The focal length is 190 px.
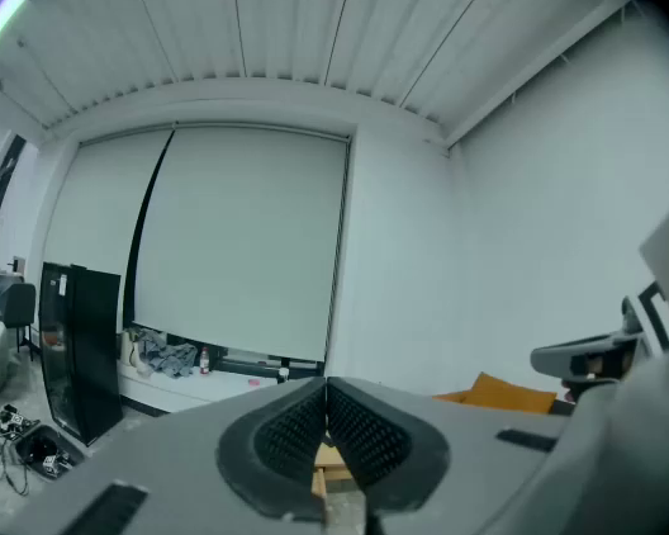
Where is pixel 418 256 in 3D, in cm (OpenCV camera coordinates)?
(64.0, -8.6, 140.2)

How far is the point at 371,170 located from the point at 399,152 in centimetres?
37.1

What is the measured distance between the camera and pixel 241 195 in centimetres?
136.7

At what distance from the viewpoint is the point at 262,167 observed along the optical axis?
1426 mm

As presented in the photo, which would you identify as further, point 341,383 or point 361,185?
point 361,185

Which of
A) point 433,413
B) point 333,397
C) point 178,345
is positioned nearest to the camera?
point 433,413

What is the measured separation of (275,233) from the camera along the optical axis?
1.38 m

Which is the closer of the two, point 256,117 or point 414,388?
point 414,388

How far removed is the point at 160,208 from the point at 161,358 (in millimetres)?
1214

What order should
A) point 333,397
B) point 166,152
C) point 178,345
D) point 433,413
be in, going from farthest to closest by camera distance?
point 166,152, point 178,345, point 333,397, point 433,413

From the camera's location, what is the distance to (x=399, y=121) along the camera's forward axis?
1.50 metres

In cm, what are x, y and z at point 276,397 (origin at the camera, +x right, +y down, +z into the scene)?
(-2.7, 6.1, 7.6)

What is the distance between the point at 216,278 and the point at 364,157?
4.832ft

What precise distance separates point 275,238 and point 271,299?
0.45m

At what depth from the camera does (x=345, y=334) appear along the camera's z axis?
1.22 meters

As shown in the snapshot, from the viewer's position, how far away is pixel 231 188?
53.54 inches

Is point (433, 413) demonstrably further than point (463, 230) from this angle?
No

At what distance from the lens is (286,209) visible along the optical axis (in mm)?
1417

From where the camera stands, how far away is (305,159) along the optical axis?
59.25 inches

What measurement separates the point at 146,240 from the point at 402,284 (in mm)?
2110

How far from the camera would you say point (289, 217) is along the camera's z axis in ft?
4.63

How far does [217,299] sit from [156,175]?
4.367 feet

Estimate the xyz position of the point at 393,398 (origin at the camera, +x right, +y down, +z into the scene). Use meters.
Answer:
(0.029, 0.061, 0.077)
